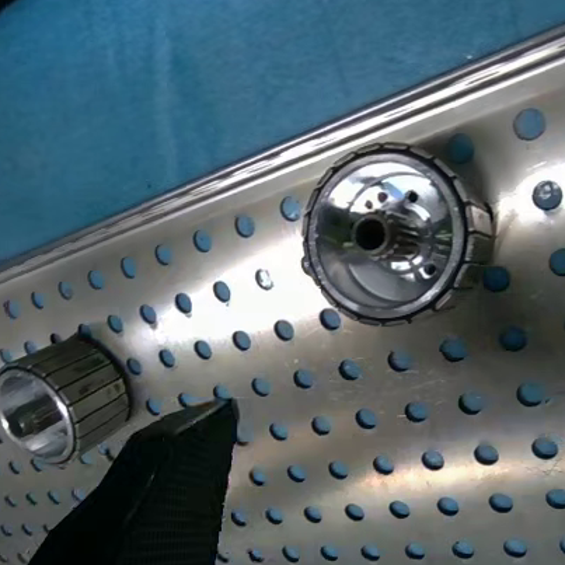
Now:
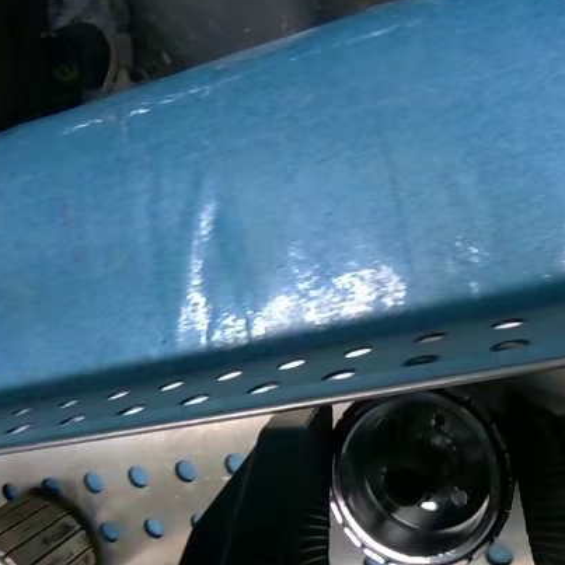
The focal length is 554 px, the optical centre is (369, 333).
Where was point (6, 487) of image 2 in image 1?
[53, 336]
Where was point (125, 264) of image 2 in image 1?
[107, 118]
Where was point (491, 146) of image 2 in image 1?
out of view
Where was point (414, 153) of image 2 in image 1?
out of view
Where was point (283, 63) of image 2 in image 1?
out of view
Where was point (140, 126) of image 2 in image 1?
out of view
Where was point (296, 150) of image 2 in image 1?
out of view
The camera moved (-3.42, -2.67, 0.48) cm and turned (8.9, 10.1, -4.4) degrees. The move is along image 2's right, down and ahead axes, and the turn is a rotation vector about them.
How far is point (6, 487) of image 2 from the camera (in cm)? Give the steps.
Same point in image 1: (53, 336)
Lens distortion: too large to triangulate
Depth by eye: about 15.1 cm
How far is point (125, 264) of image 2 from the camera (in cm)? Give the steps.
Same point in image 1: (107, 118)
Lens distortion: small
Corrected for the turn = (107, 118) rotated by (-8.9, -10.1, 4.4) degrees = (9, 172)
Parallax in x = 9 - 125 = -116 px
Pixels from centre = 9 - 369 = -360 px
Depth = (focal length * move right - pixels from centre * move ahead) / parallax = (554 * (-3.42) - (-360) * 0.48) / (-116) = (-1894.68 - (-172.8)) / (-116) = -1721.88 / (-116) = 14.8 cm
